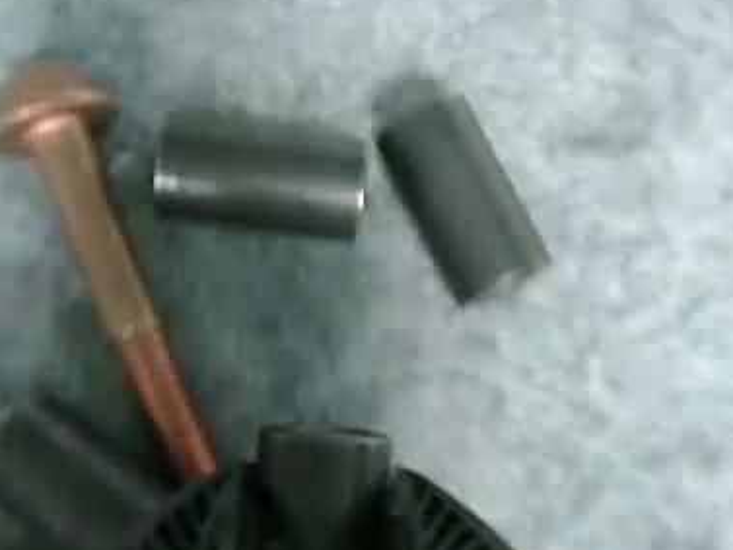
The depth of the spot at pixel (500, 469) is 152 millimetres.
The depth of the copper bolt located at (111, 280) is 141 millimetres.
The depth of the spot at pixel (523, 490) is 152 millimetres.
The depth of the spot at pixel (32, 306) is 146 millimetres.
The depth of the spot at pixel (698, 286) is 167 millimetres.
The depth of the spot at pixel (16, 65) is 155 millimetres.
